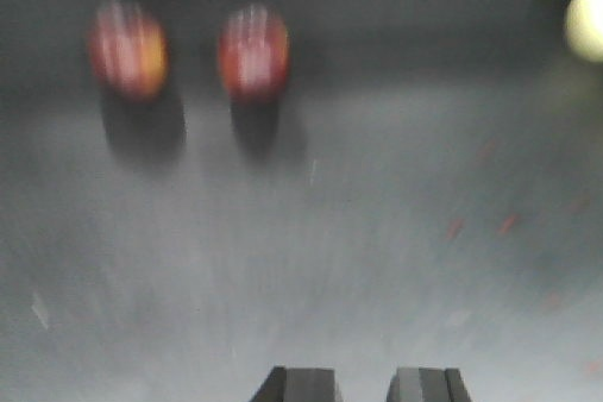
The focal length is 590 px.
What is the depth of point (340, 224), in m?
0.497
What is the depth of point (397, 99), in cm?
58.6
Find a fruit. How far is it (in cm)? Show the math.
Position in the image: (252, 54)
Opposite edges: (218, 53), (288, 53)
Size in the image = 288 - 218 = 70 px
Real size ≈ 6.2 cm
Distance from the camera = focal length · real size / size in the image = 590 · 6.2 / 70 = 52.3 cm
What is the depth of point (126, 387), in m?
0.406
